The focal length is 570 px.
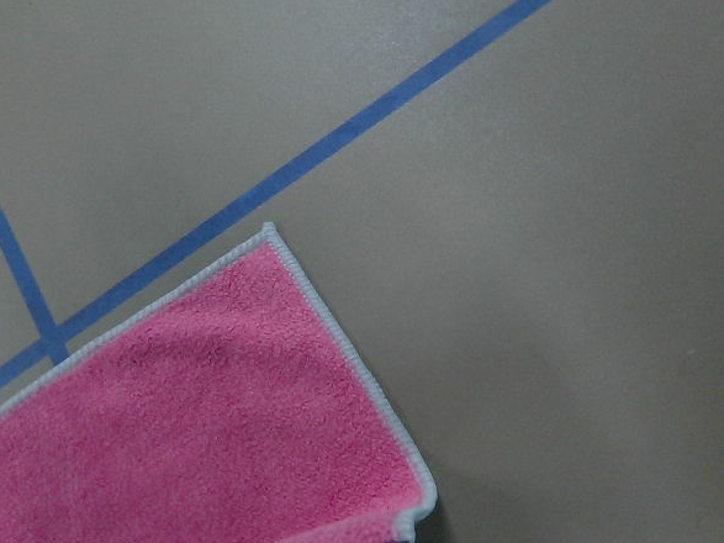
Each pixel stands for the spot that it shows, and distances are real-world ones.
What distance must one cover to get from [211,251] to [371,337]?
3.62 inches

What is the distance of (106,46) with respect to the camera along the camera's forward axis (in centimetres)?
31.9

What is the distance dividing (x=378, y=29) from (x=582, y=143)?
115 millimetres

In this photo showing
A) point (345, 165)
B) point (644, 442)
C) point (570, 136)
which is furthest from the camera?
point (345, 165)

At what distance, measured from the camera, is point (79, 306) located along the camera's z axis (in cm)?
29.3

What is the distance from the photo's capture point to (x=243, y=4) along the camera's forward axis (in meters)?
0.304

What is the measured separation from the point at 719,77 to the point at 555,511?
0.198m

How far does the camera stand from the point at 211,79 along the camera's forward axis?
0.985 feet

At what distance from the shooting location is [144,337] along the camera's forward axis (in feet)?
0.909

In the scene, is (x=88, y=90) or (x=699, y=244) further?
(x=88, y=90)

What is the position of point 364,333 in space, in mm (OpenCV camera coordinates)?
(1, 28, 259)

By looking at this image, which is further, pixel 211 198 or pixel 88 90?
pixel 88 90

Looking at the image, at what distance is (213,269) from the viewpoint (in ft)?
0.919

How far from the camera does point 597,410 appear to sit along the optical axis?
0.767ft

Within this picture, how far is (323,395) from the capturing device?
25.7 centimetres

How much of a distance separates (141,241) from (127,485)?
11.8 cm

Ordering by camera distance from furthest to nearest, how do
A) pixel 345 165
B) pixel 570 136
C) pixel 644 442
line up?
pixel 345 165 > pixel 570 136 > pixel 644 442

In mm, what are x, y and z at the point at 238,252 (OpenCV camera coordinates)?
(-60, -9, 279)

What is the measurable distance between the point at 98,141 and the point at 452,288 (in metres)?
0.207

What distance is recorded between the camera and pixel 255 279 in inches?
10.79

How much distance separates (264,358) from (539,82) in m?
0.180

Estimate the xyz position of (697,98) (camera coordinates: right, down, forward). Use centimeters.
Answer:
(14.6, -7.6, 24.6)

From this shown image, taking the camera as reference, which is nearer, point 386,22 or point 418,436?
point 418,436
